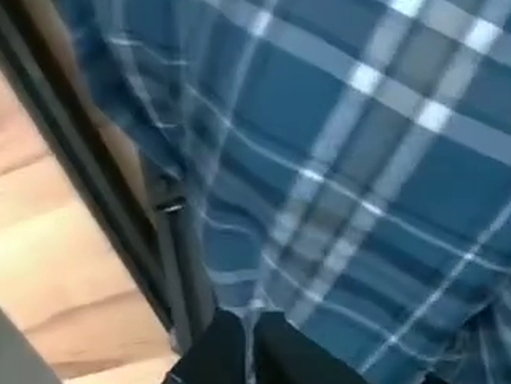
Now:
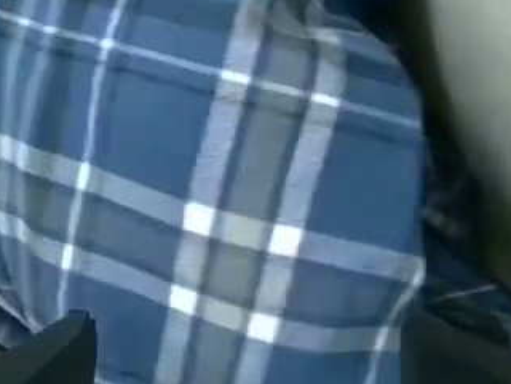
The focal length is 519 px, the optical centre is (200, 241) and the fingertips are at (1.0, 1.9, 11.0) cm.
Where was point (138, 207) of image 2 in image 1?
out of view
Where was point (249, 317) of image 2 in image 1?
[423, 104]
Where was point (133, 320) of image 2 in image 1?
[309, 93]
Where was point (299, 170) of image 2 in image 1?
out of view
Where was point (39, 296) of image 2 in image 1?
[214, 64]
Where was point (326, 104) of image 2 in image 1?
out of view
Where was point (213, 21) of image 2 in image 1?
out of view
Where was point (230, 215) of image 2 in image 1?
[439, 0]
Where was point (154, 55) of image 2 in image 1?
out of view
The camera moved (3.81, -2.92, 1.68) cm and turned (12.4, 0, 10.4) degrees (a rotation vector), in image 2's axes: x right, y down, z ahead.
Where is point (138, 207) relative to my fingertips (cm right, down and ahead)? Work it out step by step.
Same point in image 1: out of view, so can't triangulate
Depth ≈ 11.6 cm
Right of the camera = (x − centre x) × depth / focal length = (138 − 200) × 11.6 / 519 = -1.4 cm
Down from the camera = (y − centre y) × depth / focal length = (207 − 241) × 11.6 / 519 = -0.8 cm
Offset = (right, down, depth) − fingertips = (-1.4, -0.8, 11.6) − (1.0, 1.9, 11.0) = (-2.4, -2.7, 0.6) cm
Is that point where the fingertips would close? no
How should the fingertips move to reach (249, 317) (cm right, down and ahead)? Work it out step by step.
Same point in image 1: (423, 104)
Lens distortion: small
With the camera's turn undone = (423, 104) rotated by (-12.4, 0, -10.4) degrees = (397, 183)
Parallax in x = 397 − 249 = 148 px
Pixels from centre = 397 − 200 = 197 px
Depth = (focal length × move right − pixels from centre × move ahead) / parallax = (519 × 3.81 − 197 × 1.68) / 148 = (1977.39 − 330.96) / 148 = 1646.43 / 148 = 11.1 cm
Right of the camera = (x − centre x) × depth / focal length = (249 − 200) × 11.1 / 519 = 1.0 cm
Down from the camera = (y − centre y) × depth / focal length = (317 − 241) × 11.1 / 519 = 1.6 cm
Offset = (right, down, depth) − fingertips = (1.0, 1.6, 11.1) − (1.0, 1.9, 11.0) = (0.0, -0.3, 0.1) cm
Is that point where the fingertips would close? yes
